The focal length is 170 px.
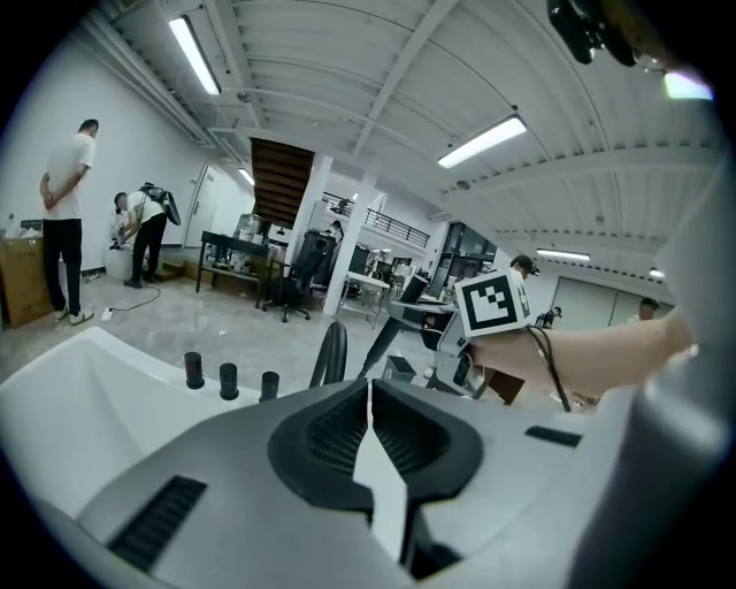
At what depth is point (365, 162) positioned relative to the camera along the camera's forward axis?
102.08 inches

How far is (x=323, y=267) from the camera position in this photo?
10.411 feet

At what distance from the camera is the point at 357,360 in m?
1.855

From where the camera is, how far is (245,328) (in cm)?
167.3

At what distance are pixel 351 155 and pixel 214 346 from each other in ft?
10.595

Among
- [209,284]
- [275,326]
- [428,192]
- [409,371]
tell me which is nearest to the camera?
[409,371]

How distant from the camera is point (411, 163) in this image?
256.5 centimetres

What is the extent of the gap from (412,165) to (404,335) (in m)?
3.104

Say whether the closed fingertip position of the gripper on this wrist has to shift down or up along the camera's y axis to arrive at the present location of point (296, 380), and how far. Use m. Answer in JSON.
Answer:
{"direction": "down", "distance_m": 0.633}

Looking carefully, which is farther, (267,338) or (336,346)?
(267,338)

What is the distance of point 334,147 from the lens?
2.349 metres

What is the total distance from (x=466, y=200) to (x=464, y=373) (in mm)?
3959

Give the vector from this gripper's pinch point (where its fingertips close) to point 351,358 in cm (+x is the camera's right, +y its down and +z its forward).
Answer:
(-18.3, 66.2, 176.4)

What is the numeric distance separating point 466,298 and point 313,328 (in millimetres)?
2299

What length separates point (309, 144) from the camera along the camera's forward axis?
2.284m

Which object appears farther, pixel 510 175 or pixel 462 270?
pixel 462 270

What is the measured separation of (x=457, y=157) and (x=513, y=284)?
2385 millimetres

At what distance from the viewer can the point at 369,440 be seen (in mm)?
398

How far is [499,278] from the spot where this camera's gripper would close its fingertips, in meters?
0.162

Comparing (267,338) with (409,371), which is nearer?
(409,371)

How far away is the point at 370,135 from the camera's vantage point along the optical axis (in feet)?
6.911

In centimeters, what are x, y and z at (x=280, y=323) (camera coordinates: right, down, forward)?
(-110.8, 37.5, 207.0)

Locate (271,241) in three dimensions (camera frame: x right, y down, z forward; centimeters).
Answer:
(-203.2, -114.7, 337.4)

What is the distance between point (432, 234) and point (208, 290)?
6.366 m

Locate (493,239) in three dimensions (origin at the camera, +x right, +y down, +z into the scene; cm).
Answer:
(328.4, -141.8, 381.9)

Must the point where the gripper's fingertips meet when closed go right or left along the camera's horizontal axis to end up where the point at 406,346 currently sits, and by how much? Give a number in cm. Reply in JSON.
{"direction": "right", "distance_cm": 62.5}

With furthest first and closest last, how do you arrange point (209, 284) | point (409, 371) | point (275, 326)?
point (209, 284) > point (275, 326) > point (409, 371)
